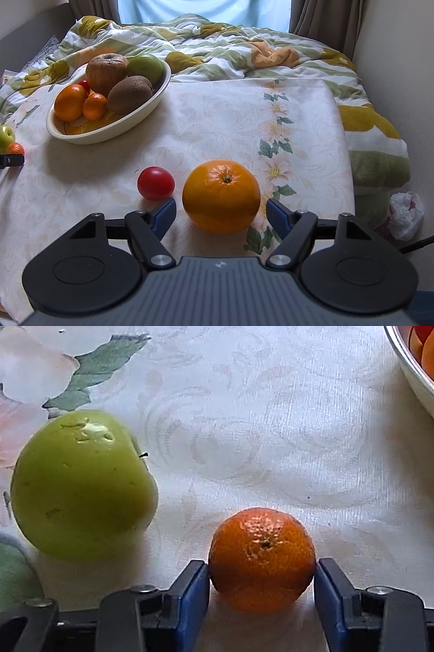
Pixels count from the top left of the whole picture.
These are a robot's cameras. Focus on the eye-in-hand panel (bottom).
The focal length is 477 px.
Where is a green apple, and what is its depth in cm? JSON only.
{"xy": [82, 484], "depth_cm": 14.5}
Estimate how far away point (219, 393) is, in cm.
22.7
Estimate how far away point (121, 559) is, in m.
0.172
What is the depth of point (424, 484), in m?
0.193
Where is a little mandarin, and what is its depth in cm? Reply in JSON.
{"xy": [261, 560], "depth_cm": 13.6}
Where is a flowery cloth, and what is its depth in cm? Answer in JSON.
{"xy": [264, 376], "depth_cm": 23.4}
